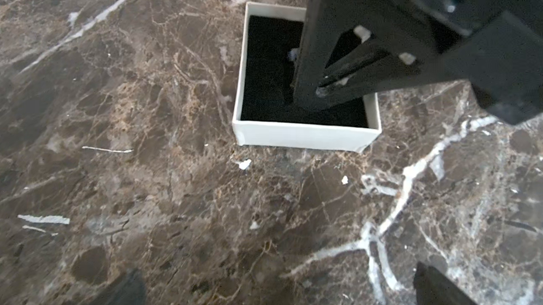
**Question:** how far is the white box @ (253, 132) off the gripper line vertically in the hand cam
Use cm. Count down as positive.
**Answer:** -1.5

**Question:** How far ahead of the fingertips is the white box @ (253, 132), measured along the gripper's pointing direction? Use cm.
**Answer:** 6.8

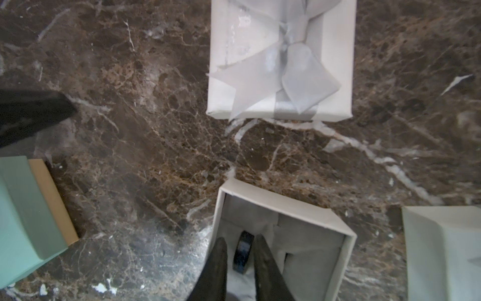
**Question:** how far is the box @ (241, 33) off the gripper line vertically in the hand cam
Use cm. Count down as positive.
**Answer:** -9.8

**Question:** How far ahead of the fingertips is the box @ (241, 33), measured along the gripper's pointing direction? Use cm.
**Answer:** 3.7

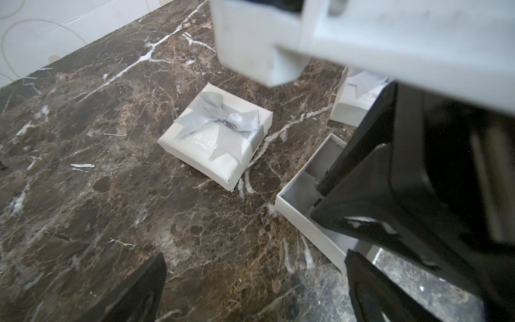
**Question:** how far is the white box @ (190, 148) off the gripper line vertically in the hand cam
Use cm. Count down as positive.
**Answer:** -2.9

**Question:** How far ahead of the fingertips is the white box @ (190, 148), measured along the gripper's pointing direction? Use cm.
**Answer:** 7.4

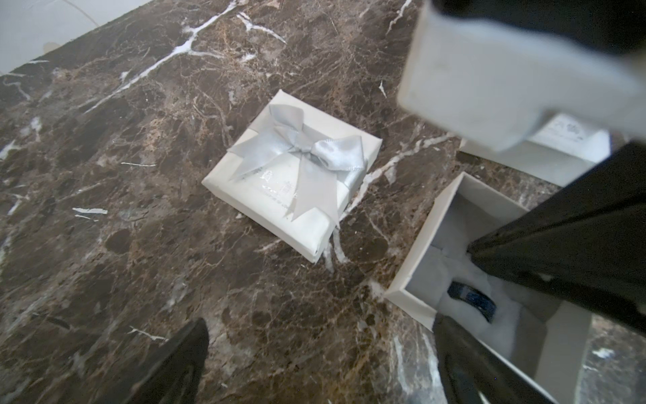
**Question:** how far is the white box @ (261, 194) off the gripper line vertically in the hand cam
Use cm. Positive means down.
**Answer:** -3.7

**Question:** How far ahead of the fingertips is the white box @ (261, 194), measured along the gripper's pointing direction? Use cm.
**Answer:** 4.4

